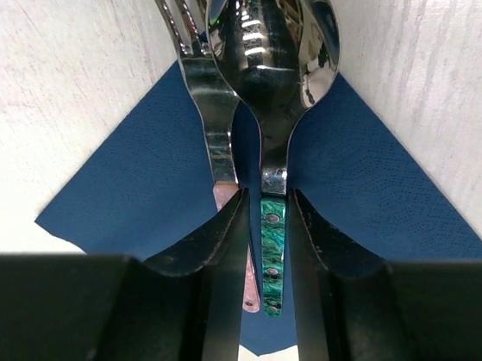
[request] If the gripper ignored the item closer to the image's bottom edge, which of the fork near 216,102 or the spoon near 272,29 would it pick?
[reply] the spoon
[request] In standard image coordinates, where y grows downward, which of the spoon near 272,29 or the fork near 216,102 has the smaller y value?
[reply] the spoon
